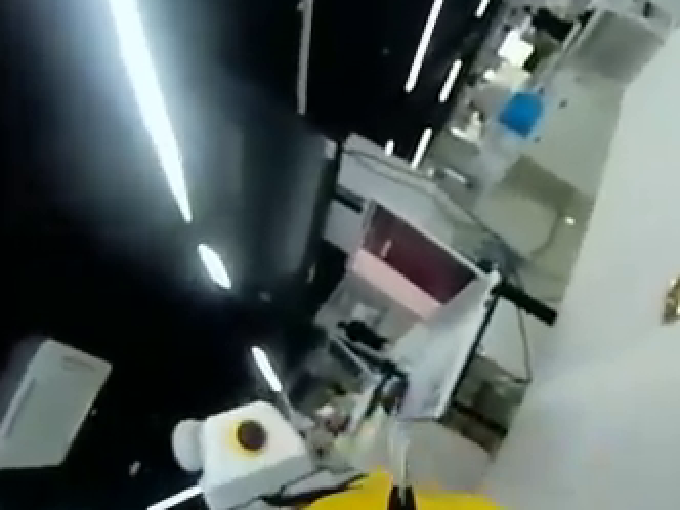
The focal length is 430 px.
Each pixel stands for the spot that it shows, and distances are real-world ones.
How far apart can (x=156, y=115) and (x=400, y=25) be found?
10.015 feet

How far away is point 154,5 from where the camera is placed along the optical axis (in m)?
2.000

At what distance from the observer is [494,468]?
55.4 cm

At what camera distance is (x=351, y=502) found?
0.296ft

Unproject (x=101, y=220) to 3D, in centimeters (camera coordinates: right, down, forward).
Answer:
(-158.0, -25.8, 255.7)

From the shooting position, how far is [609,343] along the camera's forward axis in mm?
449

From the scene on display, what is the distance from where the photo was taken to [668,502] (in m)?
0.210

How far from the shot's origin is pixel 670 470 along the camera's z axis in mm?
230

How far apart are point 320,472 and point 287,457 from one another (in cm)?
2.8

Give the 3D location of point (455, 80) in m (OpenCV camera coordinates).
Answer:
(1.318, -2.119, 4.796)

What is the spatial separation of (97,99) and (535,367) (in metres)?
2.412

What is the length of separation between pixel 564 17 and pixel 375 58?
2.133 m

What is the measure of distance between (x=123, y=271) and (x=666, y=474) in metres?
3.313

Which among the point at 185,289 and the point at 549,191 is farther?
the point at 185,289

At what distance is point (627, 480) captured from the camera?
0.272m

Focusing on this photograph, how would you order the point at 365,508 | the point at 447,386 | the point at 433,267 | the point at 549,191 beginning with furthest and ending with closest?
the point at 549,191, the point at 433,267, the point at 447,386, the point at 365,508

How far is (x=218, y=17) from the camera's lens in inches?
96.09

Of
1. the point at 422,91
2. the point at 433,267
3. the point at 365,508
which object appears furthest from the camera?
the point at 422,91

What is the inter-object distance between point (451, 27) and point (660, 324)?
5.114 meters

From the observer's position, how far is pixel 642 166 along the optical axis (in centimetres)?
61.4

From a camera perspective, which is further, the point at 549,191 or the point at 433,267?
the point at 549,191

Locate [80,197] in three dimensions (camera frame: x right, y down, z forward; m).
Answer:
(-1.608, -0.382, 2.328)

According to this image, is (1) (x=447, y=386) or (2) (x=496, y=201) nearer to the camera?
(1) (x=447, y=386)
